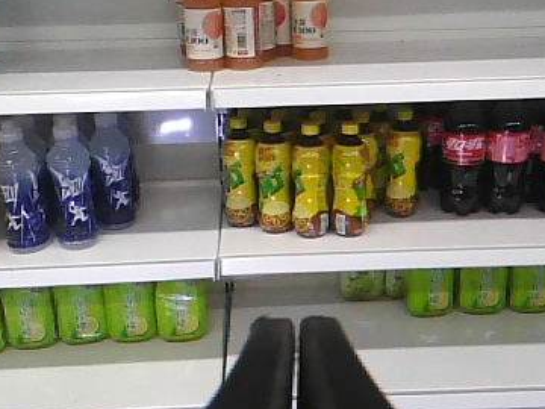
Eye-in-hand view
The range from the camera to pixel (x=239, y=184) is 1.35 metres.
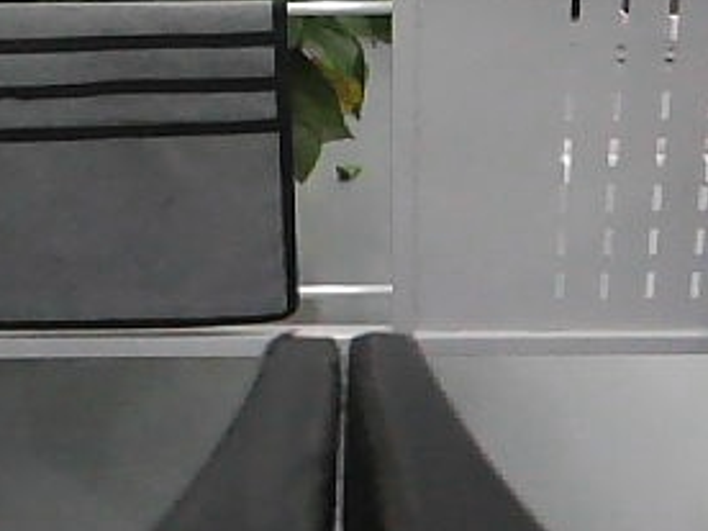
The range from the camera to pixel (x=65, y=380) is 1.82 metres.
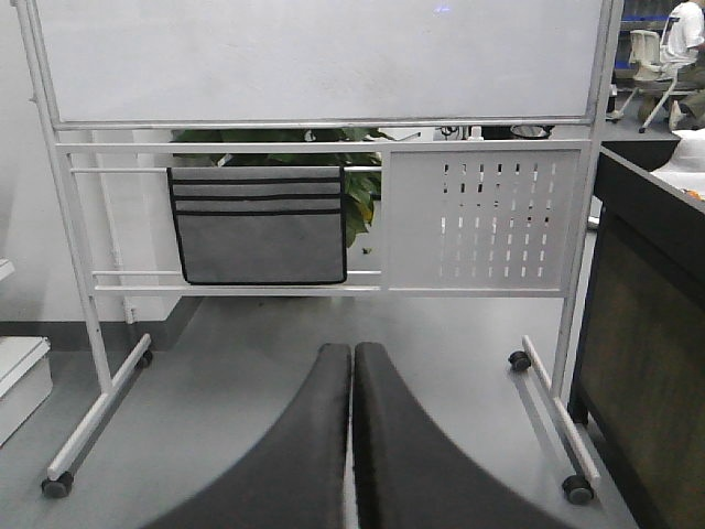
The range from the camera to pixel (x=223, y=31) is 1.12 metres.
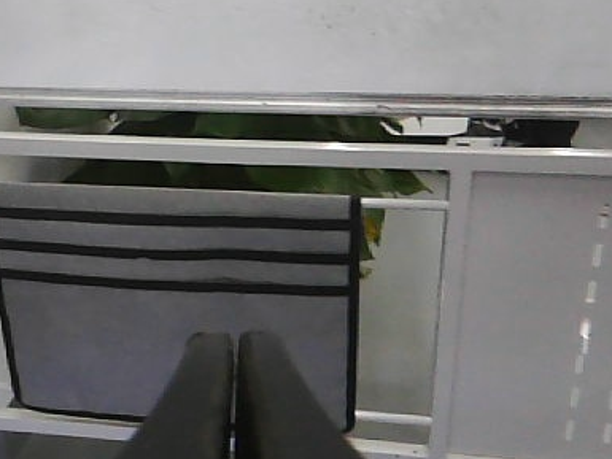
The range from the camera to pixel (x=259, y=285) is 0.84 metres.
